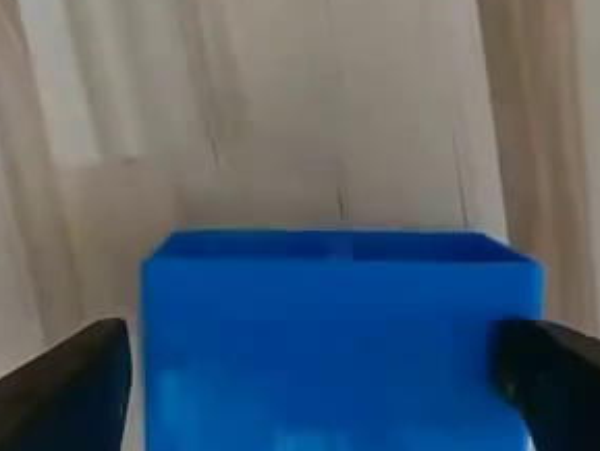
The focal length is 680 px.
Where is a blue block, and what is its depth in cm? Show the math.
Pixel: (339, 383)
Endpoints: (144, 396), (502, 400)
Span in the image = sqrt((502 - 144)^2 + (400 - 396)^2) = 358 px
Actual span ≈ 5.7 cm
Distance from the camera = focal length * actual span / span in the image = 680 * 5.7 / 358 = 10.8 cm
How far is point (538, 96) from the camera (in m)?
0.128
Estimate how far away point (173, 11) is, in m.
0.129
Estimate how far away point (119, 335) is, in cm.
9.8
